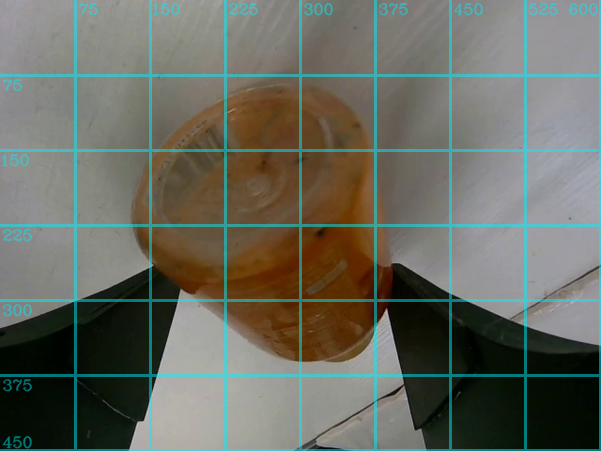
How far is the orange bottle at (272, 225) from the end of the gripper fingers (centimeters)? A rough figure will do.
Distance is 6 cm.
